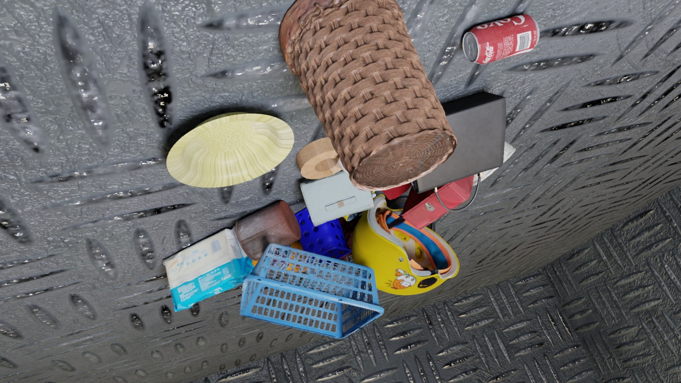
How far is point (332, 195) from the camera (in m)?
0.905
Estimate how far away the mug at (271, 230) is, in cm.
100.0
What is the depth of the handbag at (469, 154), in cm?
86.6
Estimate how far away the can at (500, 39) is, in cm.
69.9
